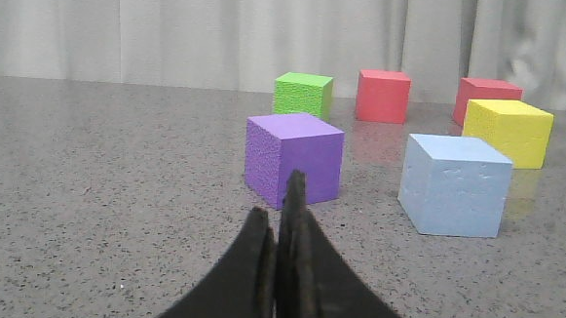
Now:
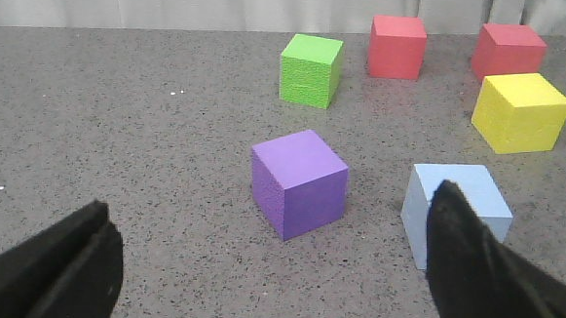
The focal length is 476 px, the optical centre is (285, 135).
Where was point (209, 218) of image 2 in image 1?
[199, 193]
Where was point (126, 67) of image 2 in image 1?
[121, 103]
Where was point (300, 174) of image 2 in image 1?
[297, 132]
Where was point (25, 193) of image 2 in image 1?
[4, 168]
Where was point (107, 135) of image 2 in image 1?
[97, 139]
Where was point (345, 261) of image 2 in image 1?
[342, 226]
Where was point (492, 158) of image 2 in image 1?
hidden
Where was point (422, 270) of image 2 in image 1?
[425, 234]
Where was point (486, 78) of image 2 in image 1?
[470, 101]
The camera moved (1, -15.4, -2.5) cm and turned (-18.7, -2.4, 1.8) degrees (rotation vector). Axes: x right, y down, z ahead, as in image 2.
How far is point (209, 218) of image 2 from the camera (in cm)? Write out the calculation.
In image 1: (199, 193)
Lens distortion: small
With the camera's turn undone = (199, 193) rotated by (18.7, 2.4, -1.8) degrees = (218, 39)
Shift in y = 39 - 218 = -179 px
Pixels from centre = 39 - 135 = -96 px
Depth = (focal length × move down - pixels from centre × move ahead) / shift = (476 × (-15.4) - (-96) × (-2.5)) / (-179) = (-7330.4 - 240) / (-179) = -7570.4 / (-179) = 42.3 cm
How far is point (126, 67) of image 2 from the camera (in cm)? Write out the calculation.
In image 1: (121, 103)
Lens distortion: small
With the camera's turn undone = (121, 103) rotated by (18.7, 2.4, -1.8) degrees = (128, -55)
Shift in y = -55 - 67 = -122 px
Pixels from centre = -55 - 135 = -190 px
Depth = (focal length × move down - pixels from centre × move ahead) / shift = (476 × (-15.4) - (-190) × (-2.5)) / (-122) = (-7330.4 - 475) / (-122) = -7805.4 / (-122) = 64.0 cm
